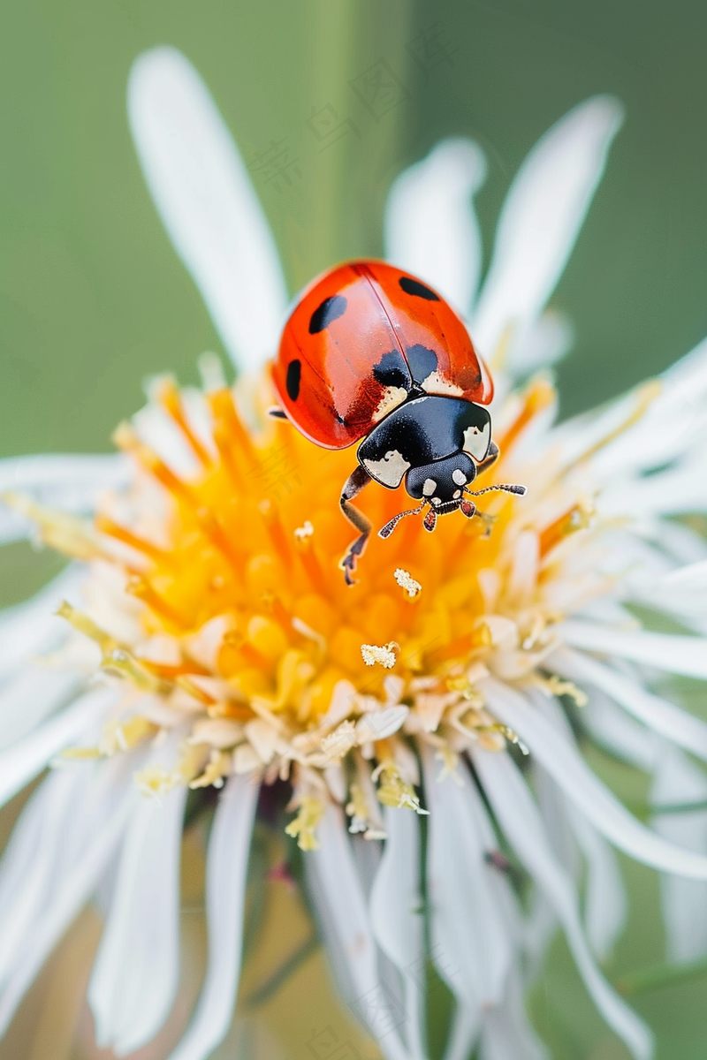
Prompt: Q: distance between point column 532, row 859 and the ladybug at column 388, row 391 (inches)?
Response: Approximately 0.5 inches

Prompt: In this photo, does point column 532, row 859 lie less than 2 inches from the point the shot was taken from? Reply YES or NO.
Response: YES

Prompt: I want to know how far point column 265, row 524 is from point column 321, row 878. [inches]
Response: Approximately 0.3 inches

